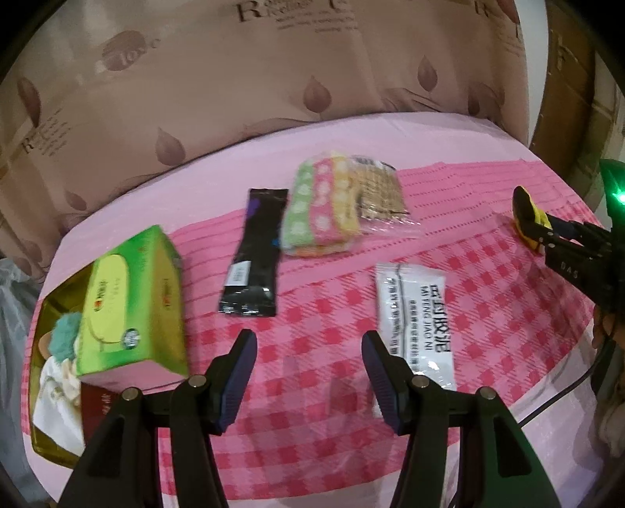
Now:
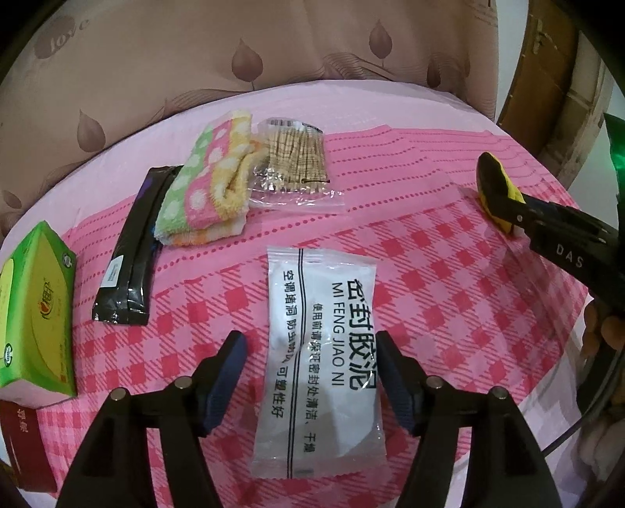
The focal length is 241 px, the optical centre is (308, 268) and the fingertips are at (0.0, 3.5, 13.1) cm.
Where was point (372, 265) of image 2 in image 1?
[443, 275]
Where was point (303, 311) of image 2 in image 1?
[403, 304]
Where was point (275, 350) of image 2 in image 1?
[384, 331]
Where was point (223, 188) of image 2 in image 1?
[345, 217]
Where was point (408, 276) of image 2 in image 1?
[466, 282]
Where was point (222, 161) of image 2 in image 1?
[334, 193]
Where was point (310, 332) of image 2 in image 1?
[409, 317]
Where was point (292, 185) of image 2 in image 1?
[382, 215]
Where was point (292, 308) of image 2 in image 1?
[395, 303]
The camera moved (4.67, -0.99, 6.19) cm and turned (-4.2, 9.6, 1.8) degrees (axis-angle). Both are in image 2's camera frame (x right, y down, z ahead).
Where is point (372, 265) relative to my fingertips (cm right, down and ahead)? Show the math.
In image 1: (443, 275)
Lens distortion: too large to triangulate
Depth by eye ~ 13.2 cm
Right of the camera = (x - centre x) * depth / focal length = (372 - 308) * 13.2 / 241 = 3.5 cm
Down from the camera = (y - centre y) * depth / focal length = (265 - 268) * 13.2 / 241 = -0.2 cm
Offset = (right, down, depth) - fingertips = (3.5, -0.2, 13.2) - (0.0, 3.5, 13.1) = (3.5, -3.7, 0.1) cm
Between the fingers? no
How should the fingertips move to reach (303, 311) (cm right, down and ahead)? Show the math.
In image 1: (403, 304)
Lens distortion: too large to triangulate
Depth by eye ~ 11.6 cm
Right of the camera = (x - centre x) * depth / focal length = (303 - 308) * 11.6 / 241 = -0.2 cm
Down from the camera = (y - centre y) * depth / focal length = (311 - 268) * 11.6 / 241 = 2.1 cm
Offset = (right, down, depth) - fingertips = (-0.2, 2.1, 11.6) - (0.0, 3.5, 13.1) = (-0.2, -1.4, -1.5) cm
Between the fingers? maybe
